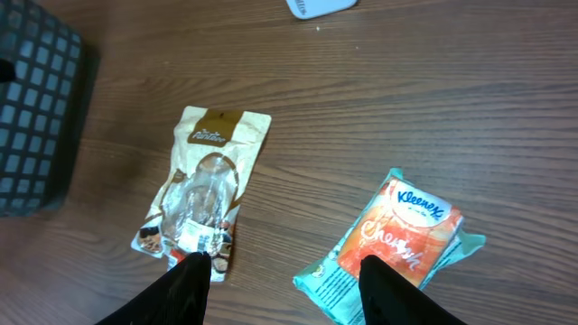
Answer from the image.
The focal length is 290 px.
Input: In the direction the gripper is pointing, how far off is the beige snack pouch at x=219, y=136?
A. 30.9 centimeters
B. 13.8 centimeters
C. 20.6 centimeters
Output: A
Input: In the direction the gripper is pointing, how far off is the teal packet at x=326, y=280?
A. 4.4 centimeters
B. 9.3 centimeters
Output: B
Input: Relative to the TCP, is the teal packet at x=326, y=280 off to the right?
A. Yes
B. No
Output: A
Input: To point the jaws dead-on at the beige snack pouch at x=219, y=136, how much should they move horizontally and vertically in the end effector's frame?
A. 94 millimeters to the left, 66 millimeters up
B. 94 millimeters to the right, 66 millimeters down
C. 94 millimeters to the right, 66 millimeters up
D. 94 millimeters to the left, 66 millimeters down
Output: D
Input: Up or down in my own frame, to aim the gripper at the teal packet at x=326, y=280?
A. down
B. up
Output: A
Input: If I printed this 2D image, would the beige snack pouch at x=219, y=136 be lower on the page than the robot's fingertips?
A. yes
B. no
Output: B
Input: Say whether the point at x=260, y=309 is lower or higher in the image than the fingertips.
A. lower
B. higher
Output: A
